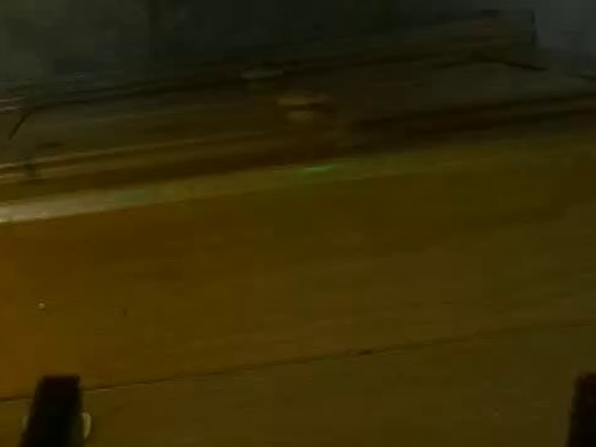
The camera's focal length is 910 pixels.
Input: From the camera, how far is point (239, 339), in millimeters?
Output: 404 mm from the camera.
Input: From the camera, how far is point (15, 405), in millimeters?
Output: 389 mm from the camera.
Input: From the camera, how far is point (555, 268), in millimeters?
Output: 423 mm from the camera.
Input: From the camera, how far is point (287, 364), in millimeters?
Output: 413 mm from the camera.
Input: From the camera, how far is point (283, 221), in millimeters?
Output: 393 mm from the camera.
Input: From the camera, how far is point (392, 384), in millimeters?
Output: 425 mm from the camera.
